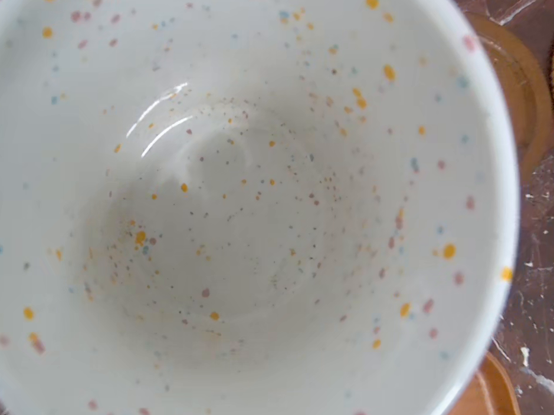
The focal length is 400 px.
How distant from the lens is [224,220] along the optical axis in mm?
131

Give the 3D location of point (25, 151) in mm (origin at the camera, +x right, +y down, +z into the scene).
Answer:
(-47, -10, 69)

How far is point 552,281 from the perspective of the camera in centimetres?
25.7

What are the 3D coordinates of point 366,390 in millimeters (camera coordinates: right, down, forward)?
(15, 31, 73)

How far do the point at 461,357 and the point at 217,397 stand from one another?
4.8cm

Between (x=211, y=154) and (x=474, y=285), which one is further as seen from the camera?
(x=211, y=154)

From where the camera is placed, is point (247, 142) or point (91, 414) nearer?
point (91, 414)

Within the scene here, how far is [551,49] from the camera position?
0.894 ft

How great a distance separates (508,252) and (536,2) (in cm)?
27.5

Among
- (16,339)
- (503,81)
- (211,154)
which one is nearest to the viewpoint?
(16,339)

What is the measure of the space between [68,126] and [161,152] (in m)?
0.045

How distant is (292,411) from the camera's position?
0.249 ft

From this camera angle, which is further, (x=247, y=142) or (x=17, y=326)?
(x=247, y=142)

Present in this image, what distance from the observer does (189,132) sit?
4.97 inches

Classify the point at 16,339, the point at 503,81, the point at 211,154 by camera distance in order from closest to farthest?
the point at 16,339 → the point at 211,154 → the point at 503,81

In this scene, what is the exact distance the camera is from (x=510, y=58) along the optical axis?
25.7cm

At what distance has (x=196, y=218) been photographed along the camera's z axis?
12.9cm

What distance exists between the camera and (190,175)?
0.129 metres

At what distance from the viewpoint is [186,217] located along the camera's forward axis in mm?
129

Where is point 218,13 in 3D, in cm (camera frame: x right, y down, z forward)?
(-1.3, -3.8, 8.3)

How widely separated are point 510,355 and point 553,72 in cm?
16.2

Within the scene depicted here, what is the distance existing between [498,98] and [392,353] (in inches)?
1.73
